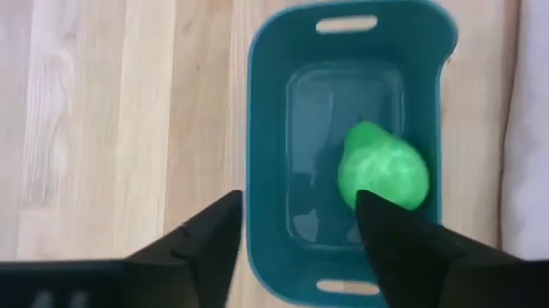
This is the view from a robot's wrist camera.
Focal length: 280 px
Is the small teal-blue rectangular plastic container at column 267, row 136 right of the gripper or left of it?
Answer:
Left.
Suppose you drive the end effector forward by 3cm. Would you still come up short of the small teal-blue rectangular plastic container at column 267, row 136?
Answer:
Yes.
